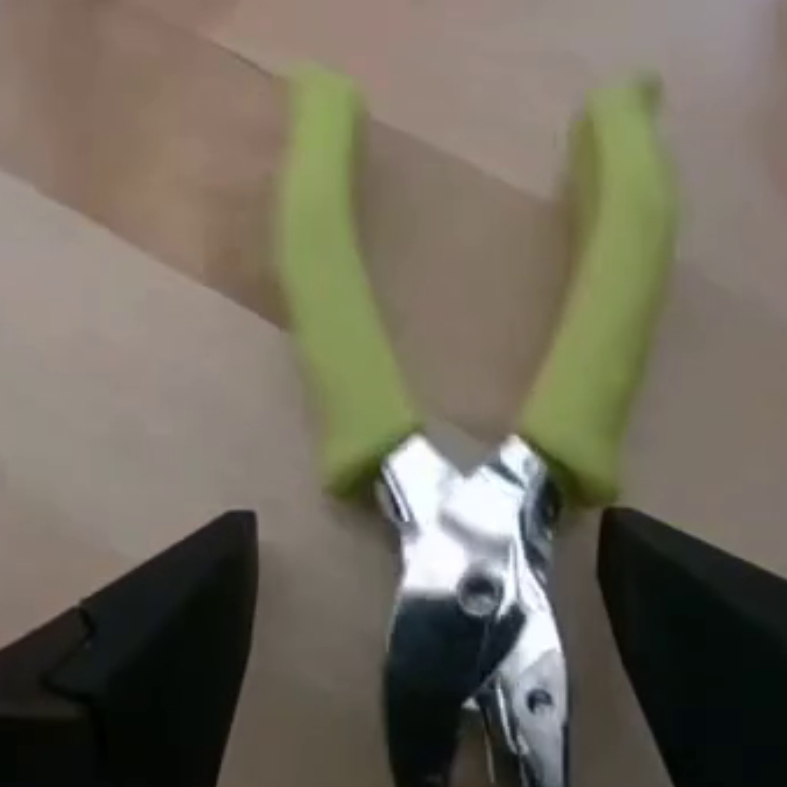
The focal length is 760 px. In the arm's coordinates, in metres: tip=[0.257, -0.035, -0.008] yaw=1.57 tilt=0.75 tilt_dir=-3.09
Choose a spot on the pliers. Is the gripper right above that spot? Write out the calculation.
Pliers: at (476, 655)
Where the gripper would land: (439, 541)
Offset right in the picture ≈ 0.003 m
Offset up in the picture ≈ -0.016 m
Picture right, in the arm's axes = (cos(yaw), sin(yaw)) = (cos(1.57), sin(1.57)) = (0.001, 1.000)
Picture up, in the arm's axes = (-sin(yaw), cos(yaw)) = (-1.000, 0.001)
Move = offset right × picture right + offset up × picture up = 0.003 × (0.001, 1.000) + (-0.016) × (-1.000, 0.001) = (0.016, 0.003) m
Target = tip + move = (0.257, -0.035) + (0.016, 0.003) = (0.273, -0.032) m
Distance to move = √(0.016² + 0.003²) = 0.016 m
Lined up (within 0.02 m)? 0.016 < 0.02, so yes
